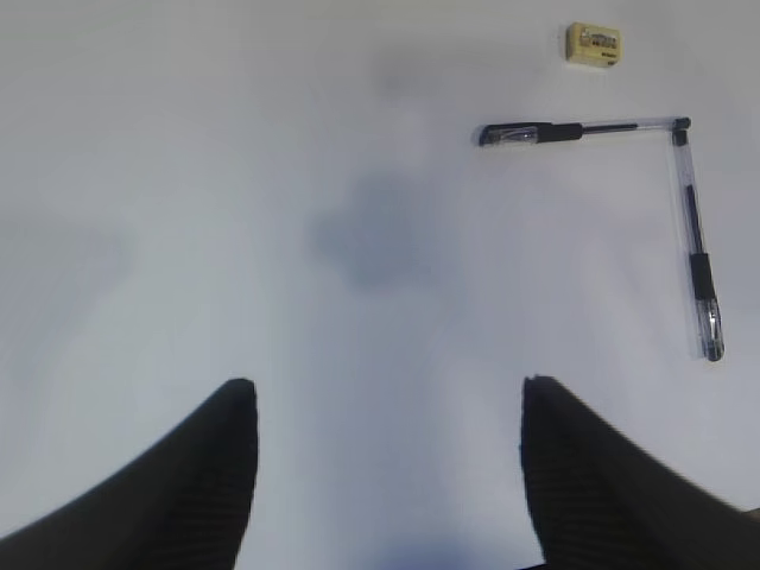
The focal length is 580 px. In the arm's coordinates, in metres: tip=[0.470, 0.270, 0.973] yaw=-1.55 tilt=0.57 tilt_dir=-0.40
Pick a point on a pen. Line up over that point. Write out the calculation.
Pen: at (513, 133)
Going straight down, the gripper lands at: (291, 377)
Gap right in the image ≈ 0.129 m
Gap up in the image ≈ 0.145 m
Image right, in the arm's axes = (cos(yaw), sin(yaw)) = (cos(-1.55), sin(-1.55)) = (0.021, -1.000)
Image up, in the arm's axes = (-sin(yaw), cos(yaw)) = (1.000, 0.021)
Move = gap right * image right + gap up * image up = 0.129 * (0.021, -1.000) + 0.145 * (1.000, 0.021) = (0.148, -0.126) m
New position = tip + move = (0.470, 0.270) + (0.148, -0.126) = (0.618, 0.144) m
Distance to move = sqrt(0.148^2 + (-0.126)^2) = 0.194 m
Already lined up (within 0.02 m)? 0.194 >= 0.02, so no
